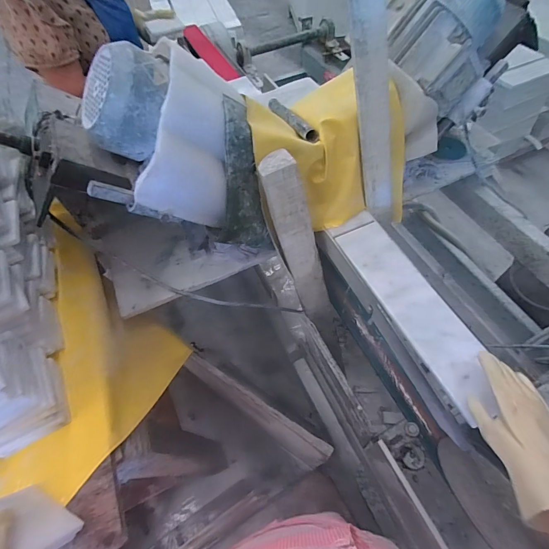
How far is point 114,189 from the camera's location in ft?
1.618

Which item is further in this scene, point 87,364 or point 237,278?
point 237,278

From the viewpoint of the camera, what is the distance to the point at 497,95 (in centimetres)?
132.1

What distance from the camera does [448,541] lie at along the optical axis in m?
1.047

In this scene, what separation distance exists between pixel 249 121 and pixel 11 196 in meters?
0.450

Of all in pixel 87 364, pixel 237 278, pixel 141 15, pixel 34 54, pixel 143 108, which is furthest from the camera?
pixel 237 278

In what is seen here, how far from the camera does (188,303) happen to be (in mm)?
1602

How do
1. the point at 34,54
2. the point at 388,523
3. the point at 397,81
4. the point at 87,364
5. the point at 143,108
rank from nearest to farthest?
1. the point at 143,108
2. the point at 87,364
3. the point at 397,81
4. the point at 34,54
5. the point at 388,523

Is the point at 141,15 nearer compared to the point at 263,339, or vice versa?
the point at 141,15

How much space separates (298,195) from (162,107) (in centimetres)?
25.7

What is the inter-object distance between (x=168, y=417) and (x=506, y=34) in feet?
4.022

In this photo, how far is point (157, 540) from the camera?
1.023m

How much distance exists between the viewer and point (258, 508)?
45.42 inches

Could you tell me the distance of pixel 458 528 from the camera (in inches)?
40.66

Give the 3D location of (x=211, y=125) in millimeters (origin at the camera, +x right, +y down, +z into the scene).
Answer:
(-100, -237, 516)

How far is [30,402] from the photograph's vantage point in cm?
43.3

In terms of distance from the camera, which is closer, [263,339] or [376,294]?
[376,294]

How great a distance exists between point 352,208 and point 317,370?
620mm

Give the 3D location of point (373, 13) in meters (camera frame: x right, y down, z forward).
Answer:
(0.153, -0.403, 0.501)

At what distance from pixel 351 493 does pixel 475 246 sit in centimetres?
128.2

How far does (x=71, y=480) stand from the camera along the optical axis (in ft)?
1.572

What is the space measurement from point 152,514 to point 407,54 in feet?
4.739

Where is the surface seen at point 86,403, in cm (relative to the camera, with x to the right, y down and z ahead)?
(-30.9, 21.2, 53.2)
